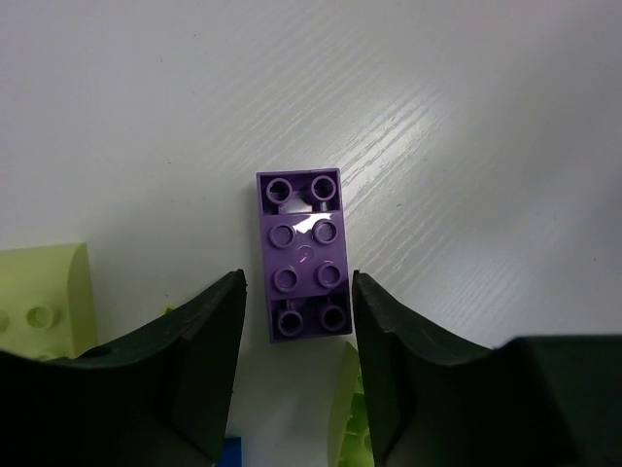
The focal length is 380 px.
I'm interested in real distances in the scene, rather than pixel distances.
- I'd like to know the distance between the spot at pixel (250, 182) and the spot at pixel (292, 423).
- 0.102 m
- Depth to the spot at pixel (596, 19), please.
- 0.181 m
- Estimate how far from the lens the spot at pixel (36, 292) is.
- 0.127 m
